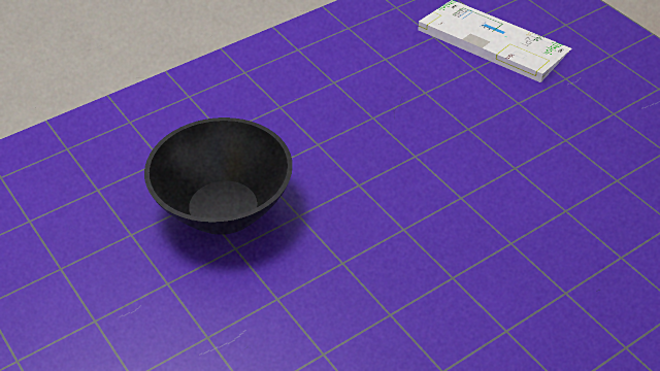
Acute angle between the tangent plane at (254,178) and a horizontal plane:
54°
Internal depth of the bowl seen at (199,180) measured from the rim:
0.036 m
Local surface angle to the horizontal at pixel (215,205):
0°
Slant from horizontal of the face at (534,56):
10°
